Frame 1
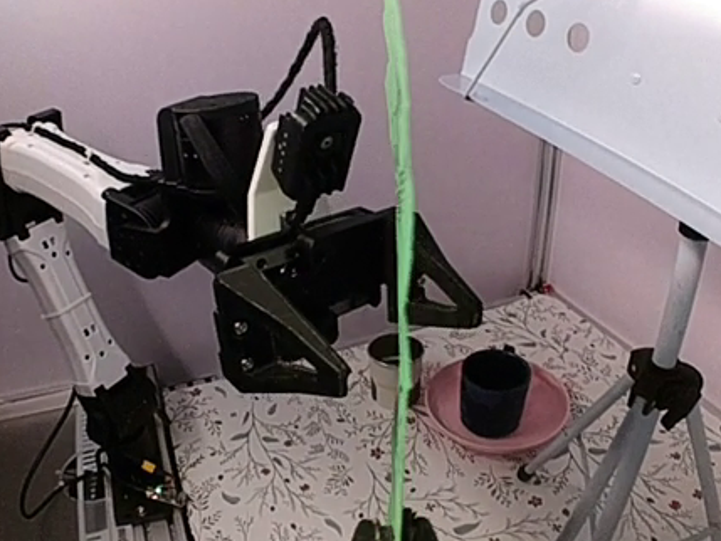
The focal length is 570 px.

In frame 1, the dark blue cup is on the right.
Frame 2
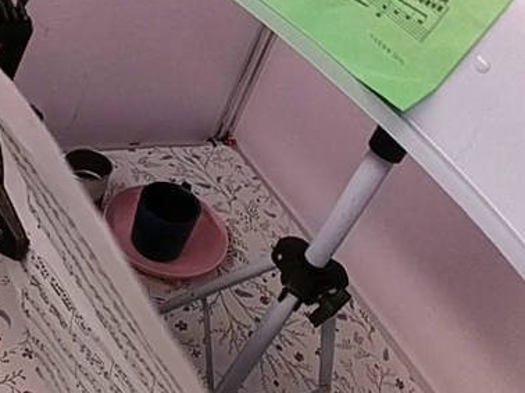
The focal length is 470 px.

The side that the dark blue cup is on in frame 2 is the left.
